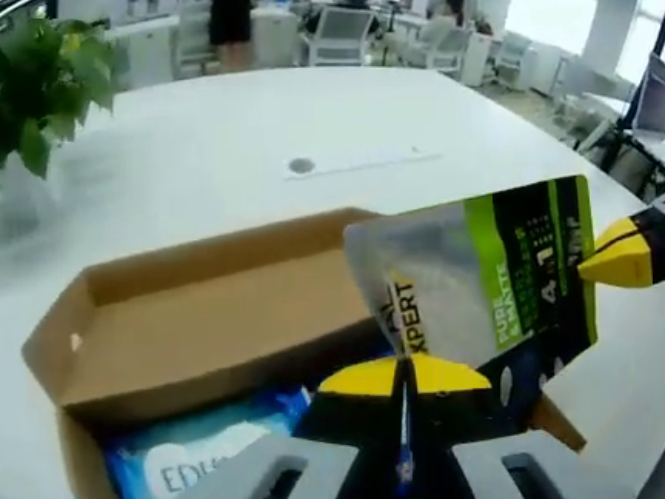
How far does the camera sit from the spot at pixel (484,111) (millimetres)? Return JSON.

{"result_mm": 770}

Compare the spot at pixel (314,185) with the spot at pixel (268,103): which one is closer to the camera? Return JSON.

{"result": "spot at pixel (314,185)"}

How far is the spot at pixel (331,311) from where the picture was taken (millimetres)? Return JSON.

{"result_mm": 289}

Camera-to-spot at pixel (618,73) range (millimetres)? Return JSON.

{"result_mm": 2637}

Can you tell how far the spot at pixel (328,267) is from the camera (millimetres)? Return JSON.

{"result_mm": 330}

